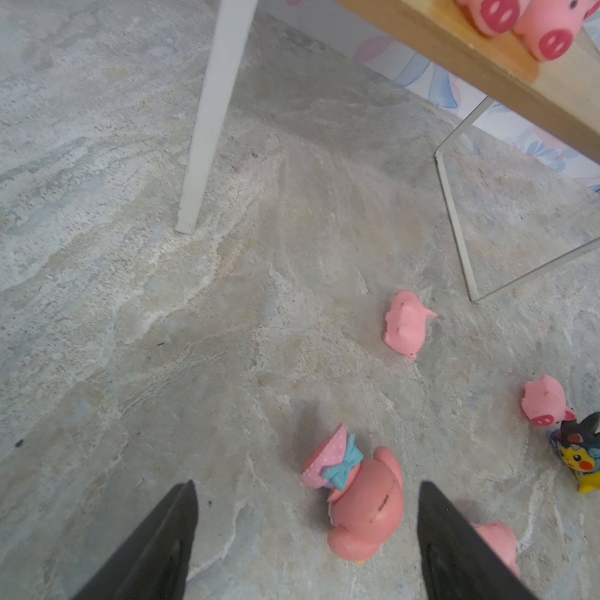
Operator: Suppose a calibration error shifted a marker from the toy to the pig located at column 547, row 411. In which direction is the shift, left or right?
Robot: Right.
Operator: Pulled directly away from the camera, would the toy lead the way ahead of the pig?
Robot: No.
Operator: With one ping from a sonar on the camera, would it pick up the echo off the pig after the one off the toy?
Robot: Yes.
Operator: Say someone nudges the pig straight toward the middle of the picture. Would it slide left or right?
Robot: Left.
